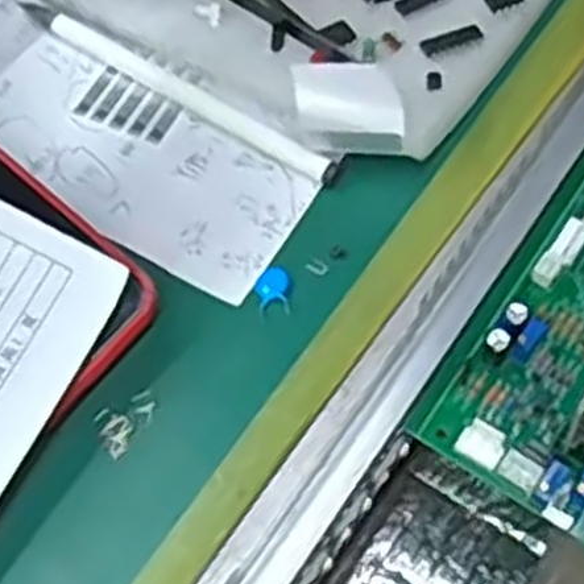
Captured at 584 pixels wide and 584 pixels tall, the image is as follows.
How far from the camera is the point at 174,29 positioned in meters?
0.34

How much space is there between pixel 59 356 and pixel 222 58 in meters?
0.11

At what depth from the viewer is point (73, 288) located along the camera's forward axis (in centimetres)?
28.4

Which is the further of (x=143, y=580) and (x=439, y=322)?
(x=439, y=322)

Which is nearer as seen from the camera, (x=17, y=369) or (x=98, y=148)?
(x=17, y=369)

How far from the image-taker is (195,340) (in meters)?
0.30

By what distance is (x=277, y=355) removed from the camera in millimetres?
292

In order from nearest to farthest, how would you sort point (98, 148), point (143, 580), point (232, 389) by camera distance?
point (143, 580), point (232, 389), point (98, 148)

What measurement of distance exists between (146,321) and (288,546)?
72 mm

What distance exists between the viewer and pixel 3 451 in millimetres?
273

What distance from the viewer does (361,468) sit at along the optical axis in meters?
0.29

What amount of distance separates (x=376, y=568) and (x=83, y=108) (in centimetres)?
18.8

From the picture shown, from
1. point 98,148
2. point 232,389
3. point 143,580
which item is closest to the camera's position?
point 143,580

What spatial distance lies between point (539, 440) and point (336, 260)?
7.6 cm

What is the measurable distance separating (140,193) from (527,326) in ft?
0.41

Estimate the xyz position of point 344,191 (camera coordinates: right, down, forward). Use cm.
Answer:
(1.6, -3.0, 31.4)

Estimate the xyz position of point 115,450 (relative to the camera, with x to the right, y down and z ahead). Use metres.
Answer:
(-0.047, 0.042, 0.282)

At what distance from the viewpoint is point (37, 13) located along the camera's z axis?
0.36 metres

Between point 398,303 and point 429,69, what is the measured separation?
7.6cm

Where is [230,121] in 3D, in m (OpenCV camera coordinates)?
(-0.020, -0.054, 0.330)

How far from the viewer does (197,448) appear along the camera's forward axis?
0.28 metres

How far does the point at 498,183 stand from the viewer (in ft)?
1.01

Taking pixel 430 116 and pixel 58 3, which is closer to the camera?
pixel 430 116
